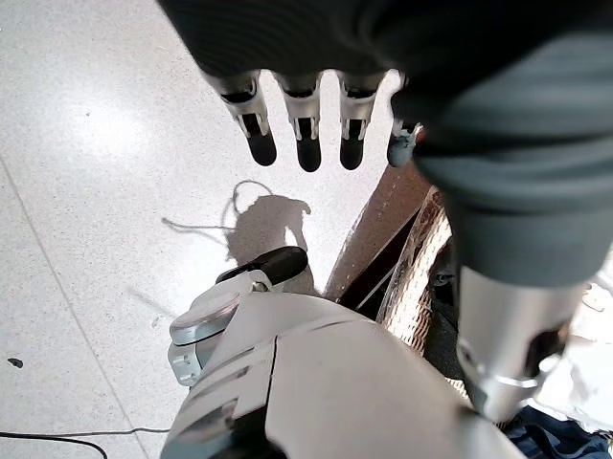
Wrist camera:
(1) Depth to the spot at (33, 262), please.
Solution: Approx. 53.7cm
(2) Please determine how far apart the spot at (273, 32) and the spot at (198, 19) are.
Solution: Approx. 1.8cm
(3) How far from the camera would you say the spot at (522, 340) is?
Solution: Approx. 7.4cm
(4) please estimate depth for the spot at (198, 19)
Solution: Approx. 6.8cm
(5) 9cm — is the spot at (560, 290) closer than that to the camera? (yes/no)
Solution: Yes
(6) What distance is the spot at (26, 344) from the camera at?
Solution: Approx. 54.3cm
